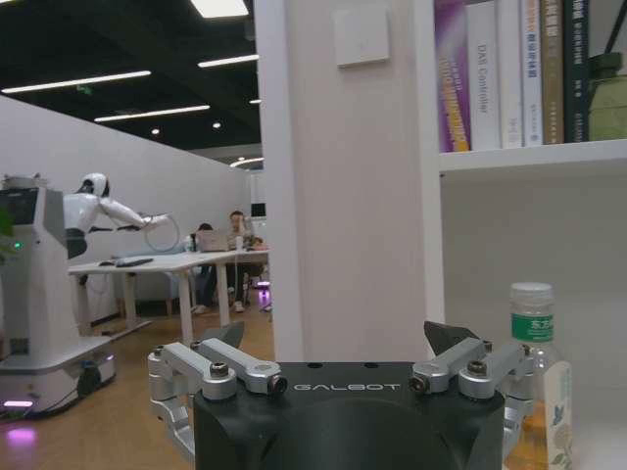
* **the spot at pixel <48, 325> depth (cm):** 211.8
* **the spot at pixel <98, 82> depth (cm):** 632.7
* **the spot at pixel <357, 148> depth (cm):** 65.0
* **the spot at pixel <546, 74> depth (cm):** 40.8
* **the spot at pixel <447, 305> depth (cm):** 62.3
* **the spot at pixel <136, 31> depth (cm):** 472.2
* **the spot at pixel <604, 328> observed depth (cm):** 58.3
